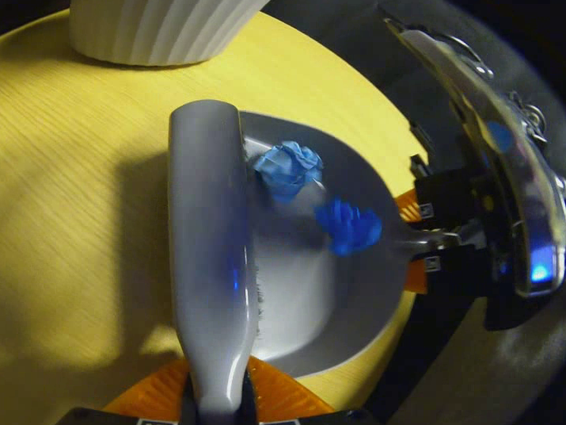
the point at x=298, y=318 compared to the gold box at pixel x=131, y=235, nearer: Not in this picture.
camera depth of the broom at pixel x=212, y=223: 8.8 centimetres.
est. distance the point at x=246, y=312 to the point at x=212, y=297: 1.4 centimetres.
dustpan pixel: x=317, y=303
